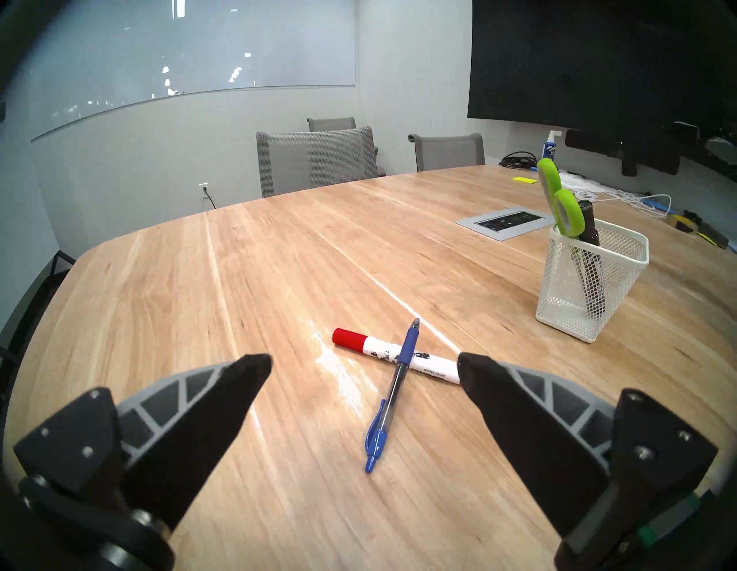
> Tell which is farther away: the red-capped marker seen at [394, 355] or pixel [458, 30].
pixel [458, 30]
> Range to the blue pen seen at [393, 392]?
~220 mm
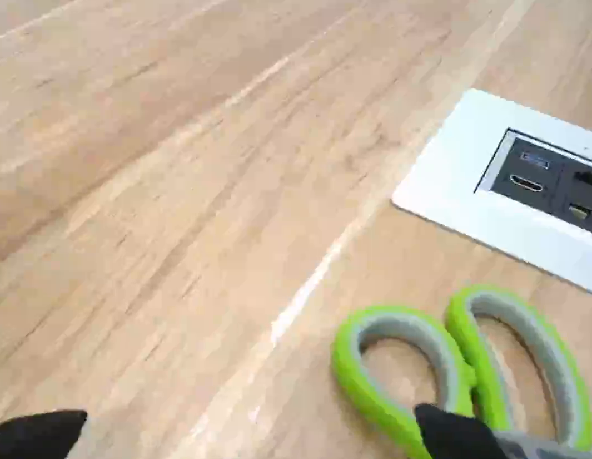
> Tell which is farther away: pixel [524, 325] or pixel [230, 74].
pixel [230, 74]
> Range to pixel [13, 128]?
~258 mm
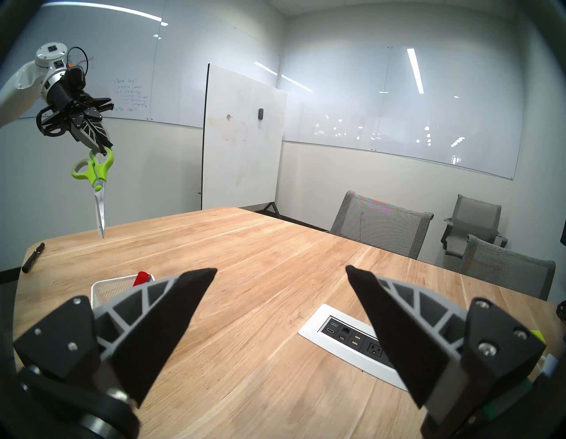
> Tell which is farther away: pixel [385, 170] or the scissors seen at [97, 172].
pixel [385, 170]
> Range to pixel [82, 202]?
~1547 mm
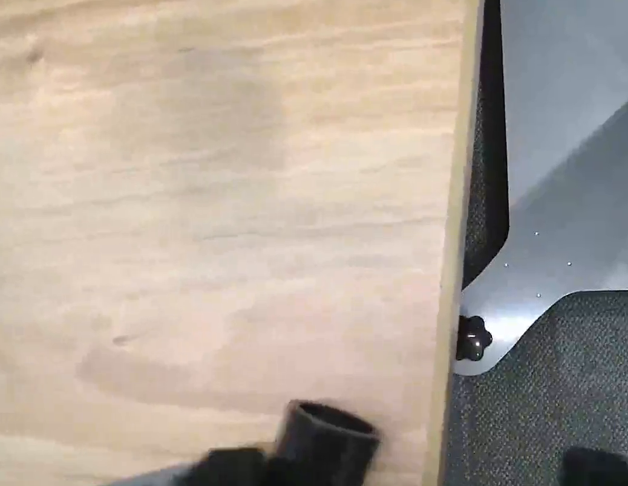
> Tell which is farther away: pixel [467, 480] or pixel [186, 95].
pixel [467, 480]
> Range to pixel [287, 463]?
~105 mm
